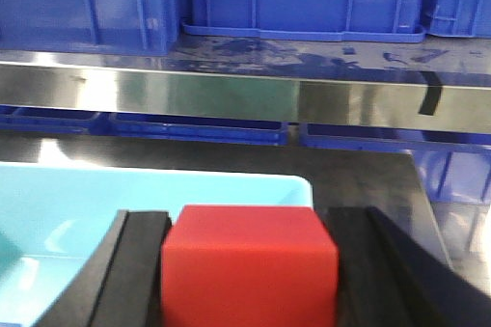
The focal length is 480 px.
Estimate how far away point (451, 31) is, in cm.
70.2
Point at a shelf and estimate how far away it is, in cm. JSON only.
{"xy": [245, 94], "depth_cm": 56.0}
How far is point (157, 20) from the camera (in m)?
0.62
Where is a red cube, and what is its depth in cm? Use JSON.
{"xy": [250, 277], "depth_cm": 9.2}
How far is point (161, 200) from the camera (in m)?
0.41
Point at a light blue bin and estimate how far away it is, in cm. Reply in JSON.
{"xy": [53, 215], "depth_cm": 42.6}
